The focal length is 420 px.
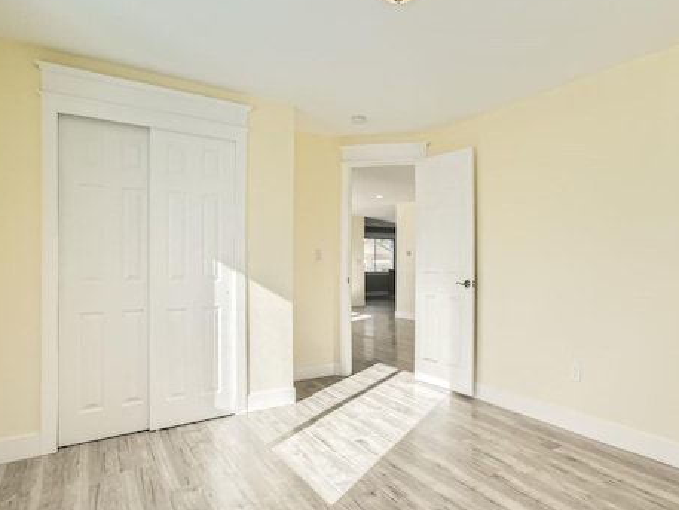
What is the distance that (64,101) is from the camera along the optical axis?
2793mm

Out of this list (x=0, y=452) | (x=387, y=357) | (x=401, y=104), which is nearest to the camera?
(x=0, y=452)

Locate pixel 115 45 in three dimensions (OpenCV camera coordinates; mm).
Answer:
(-1312, -1244, 2671)

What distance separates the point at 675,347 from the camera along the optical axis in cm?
226

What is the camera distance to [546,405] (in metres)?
2.96

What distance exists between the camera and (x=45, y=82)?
2.75 meters

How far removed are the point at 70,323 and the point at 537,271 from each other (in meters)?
3.24

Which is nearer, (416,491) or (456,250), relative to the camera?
(416,491)

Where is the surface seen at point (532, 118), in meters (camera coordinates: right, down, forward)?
(1.52, -1.07, 3.13)

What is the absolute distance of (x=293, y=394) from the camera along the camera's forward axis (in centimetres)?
350

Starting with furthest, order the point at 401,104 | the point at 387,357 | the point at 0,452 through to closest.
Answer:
the point at 387,357 > the point at 401,104 > the point at 0,452

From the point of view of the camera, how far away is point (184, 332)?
123 inches

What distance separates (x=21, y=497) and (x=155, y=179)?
1940 millimetres

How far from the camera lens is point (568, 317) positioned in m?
2.85

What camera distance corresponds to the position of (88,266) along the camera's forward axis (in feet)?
9.48

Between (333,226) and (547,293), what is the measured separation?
221 centimetres

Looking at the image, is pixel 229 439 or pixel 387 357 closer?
pixel 229 439

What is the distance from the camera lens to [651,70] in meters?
2.39

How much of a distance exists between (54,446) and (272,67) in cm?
273

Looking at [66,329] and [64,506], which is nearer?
[64,506]

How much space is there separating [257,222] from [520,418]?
2559mm

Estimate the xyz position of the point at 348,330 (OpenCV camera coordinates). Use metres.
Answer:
(0.12, 0.80, 4.39)

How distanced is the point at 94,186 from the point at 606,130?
3.41 metres
